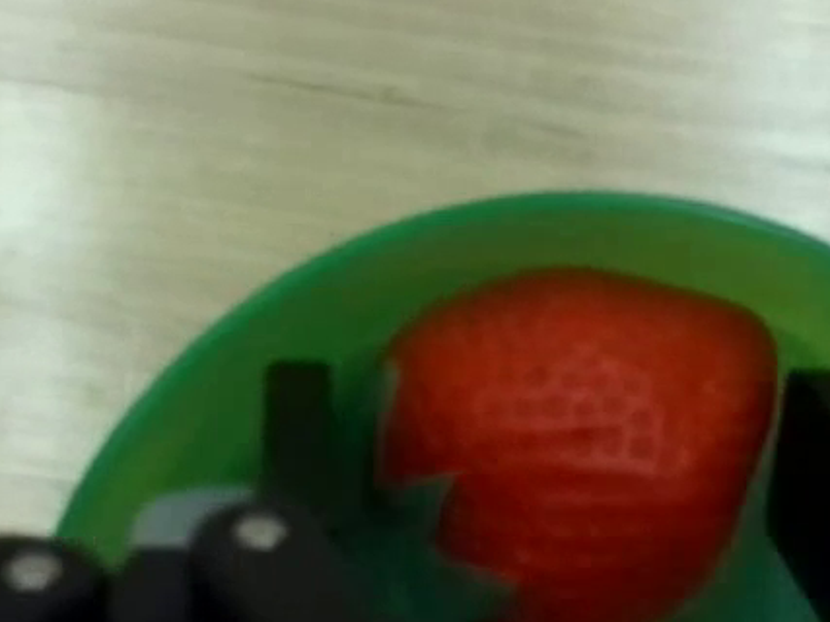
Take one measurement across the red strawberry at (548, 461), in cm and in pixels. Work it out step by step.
Real size ~ 4.2 cm
Endpoints: (379, 441), (748, 485)
Size in pixels = sqrt((748 - 379)**2 + (485 - 441)**2) = 372 px
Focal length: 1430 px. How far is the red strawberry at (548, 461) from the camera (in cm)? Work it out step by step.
Depth = focal length * real size / size in pixels = 1430 * 4.2 / 372 = 16.1 cm
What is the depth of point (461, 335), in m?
0.16
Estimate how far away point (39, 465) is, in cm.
19.5
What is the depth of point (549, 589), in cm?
15.6
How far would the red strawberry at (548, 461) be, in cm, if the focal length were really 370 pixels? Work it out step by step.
Depth = focal length * real size / size in pixels = 370 * 4.2 / 372 = 4.2 cm
